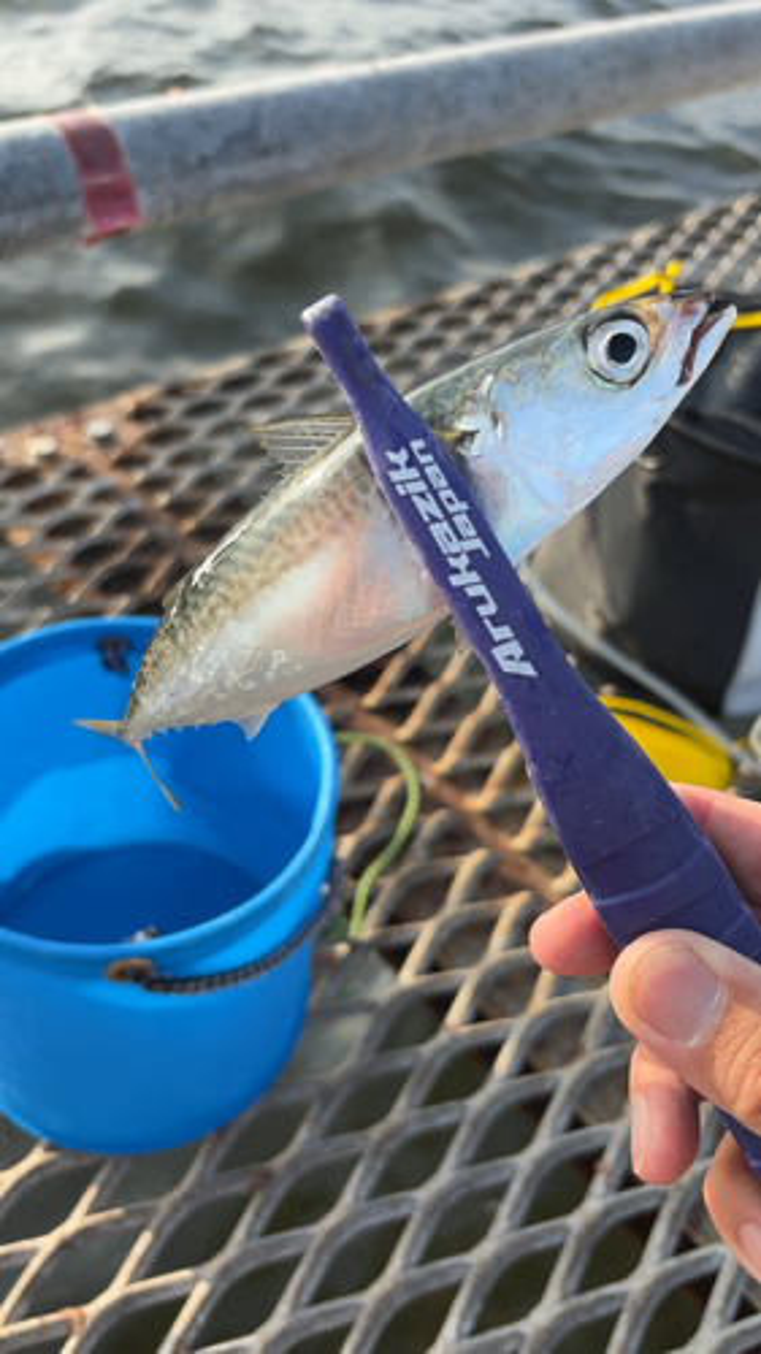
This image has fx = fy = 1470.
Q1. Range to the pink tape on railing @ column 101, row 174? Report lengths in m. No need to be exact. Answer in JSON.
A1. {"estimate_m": 0.67}

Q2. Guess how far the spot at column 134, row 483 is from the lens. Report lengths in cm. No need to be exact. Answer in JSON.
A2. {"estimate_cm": 90}

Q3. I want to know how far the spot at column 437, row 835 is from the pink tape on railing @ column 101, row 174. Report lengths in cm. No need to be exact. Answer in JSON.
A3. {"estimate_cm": 35}

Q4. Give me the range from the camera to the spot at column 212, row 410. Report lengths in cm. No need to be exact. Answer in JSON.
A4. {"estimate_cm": 98}

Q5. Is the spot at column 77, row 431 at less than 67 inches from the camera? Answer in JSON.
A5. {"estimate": true}

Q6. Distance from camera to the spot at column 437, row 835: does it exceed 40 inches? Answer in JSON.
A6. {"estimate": false}

